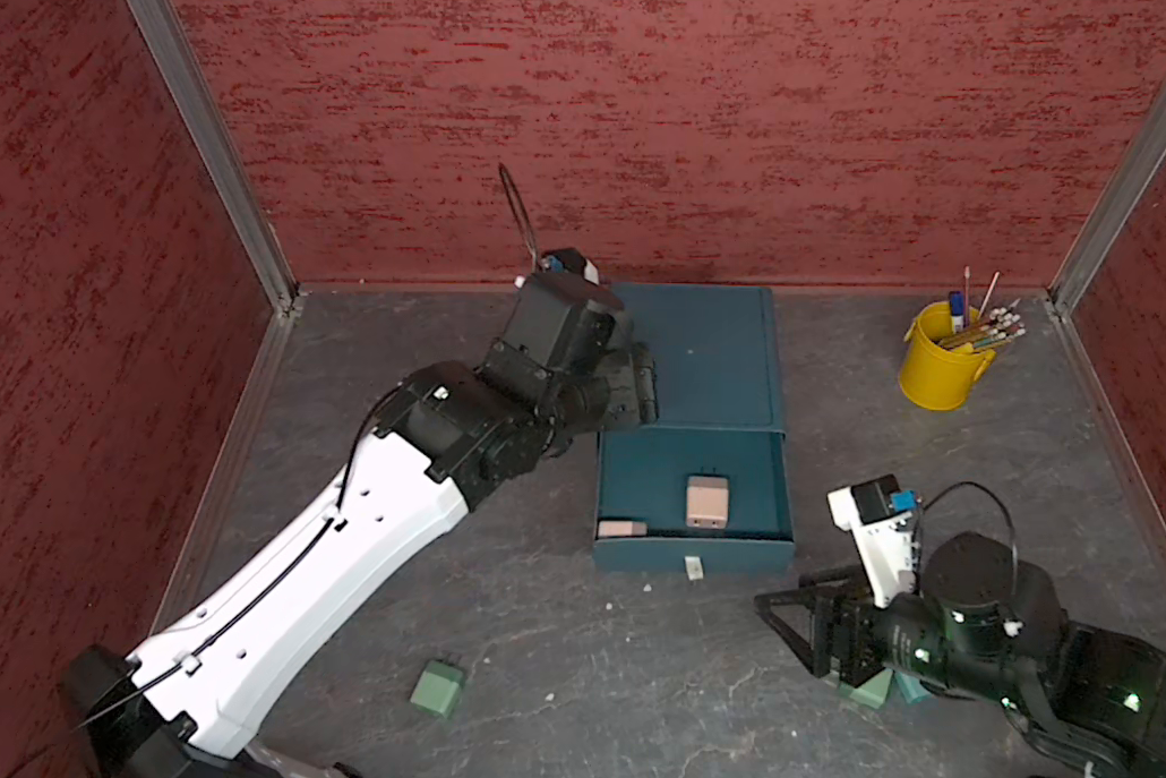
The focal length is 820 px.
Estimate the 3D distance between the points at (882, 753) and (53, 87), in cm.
103.8
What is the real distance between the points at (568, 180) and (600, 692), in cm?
65.1
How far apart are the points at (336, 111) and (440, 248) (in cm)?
24.7
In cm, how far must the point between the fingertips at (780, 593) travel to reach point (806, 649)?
6.8
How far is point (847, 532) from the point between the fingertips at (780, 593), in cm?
10.2
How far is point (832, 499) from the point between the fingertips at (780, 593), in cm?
10.9
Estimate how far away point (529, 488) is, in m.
1.019
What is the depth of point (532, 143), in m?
1.066
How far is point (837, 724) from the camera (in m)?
0.845
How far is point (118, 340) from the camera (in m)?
0.881
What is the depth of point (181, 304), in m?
1.007
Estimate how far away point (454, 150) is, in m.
1.076
